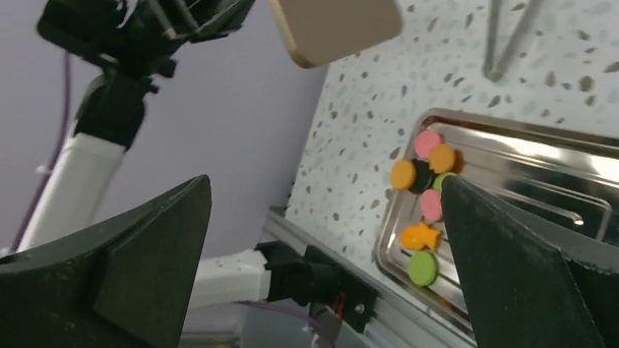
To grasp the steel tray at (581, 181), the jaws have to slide right.
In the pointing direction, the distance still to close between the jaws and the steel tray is 14.9 cm.
